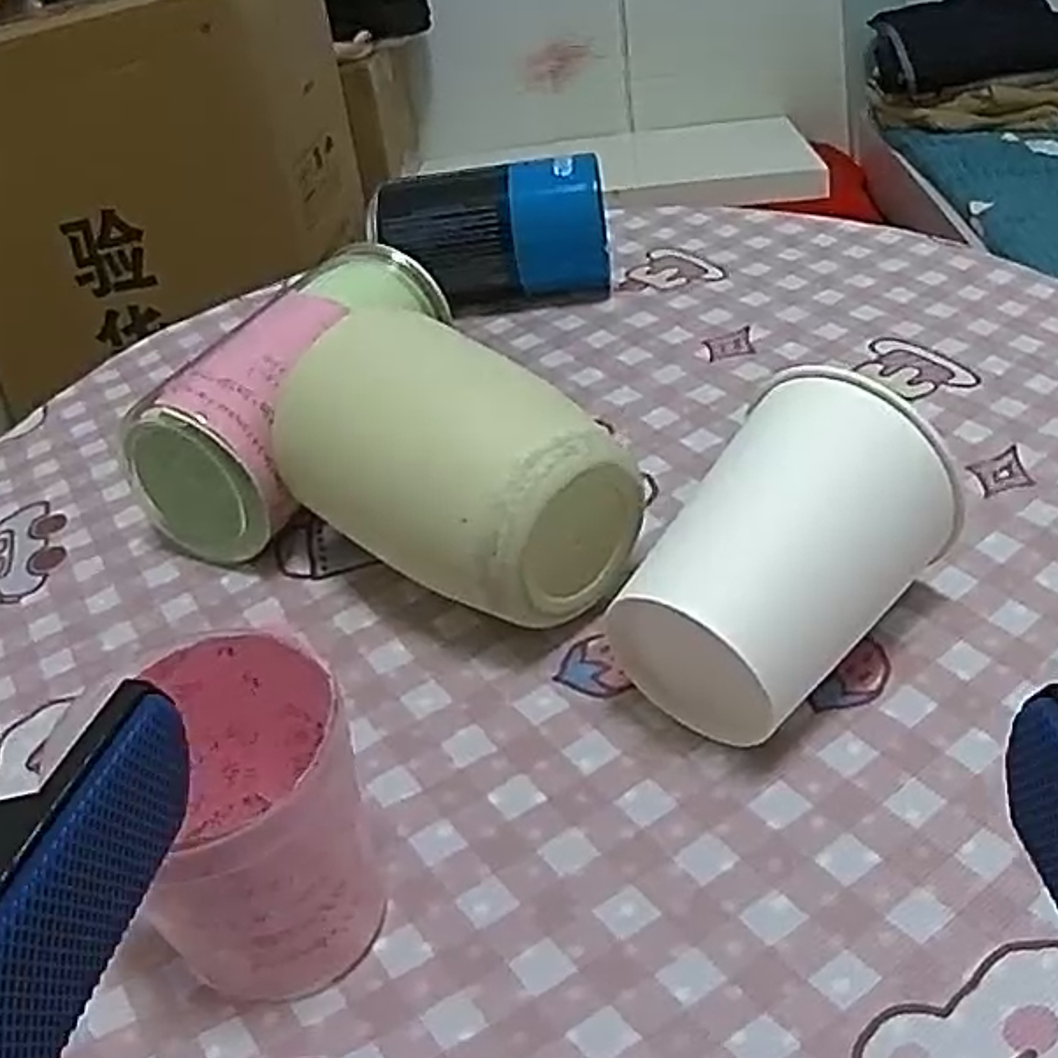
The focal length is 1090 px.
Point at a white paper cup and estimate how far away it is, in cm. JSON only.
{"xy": [784, 554], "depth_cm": 26.2}
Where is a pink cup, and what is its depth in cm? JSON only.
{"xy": [257, 818], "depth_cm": 18.7}
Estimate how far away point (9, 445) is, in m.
0.474
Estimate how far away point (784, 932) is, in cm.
22.3
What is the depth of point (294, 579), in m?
0.363
